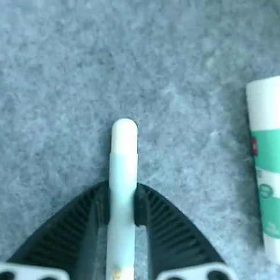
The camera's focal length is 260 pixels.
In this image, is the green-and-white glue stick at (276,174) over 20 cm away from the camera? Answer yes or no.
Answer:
No.
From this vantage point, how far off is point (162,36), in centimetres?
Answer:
Roughly 12.1 cm.
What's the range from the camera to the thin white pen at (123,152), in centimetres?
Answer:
Roughly 10.8 cm.
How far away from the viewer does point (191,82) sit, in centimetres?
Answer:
Roughly 12.3 cm.
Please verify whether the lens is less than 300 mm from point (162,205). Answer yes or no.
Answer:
Yes.
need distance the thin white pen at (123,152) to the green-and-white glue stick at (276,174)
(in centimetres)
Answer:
Roughly 6.5 cm.
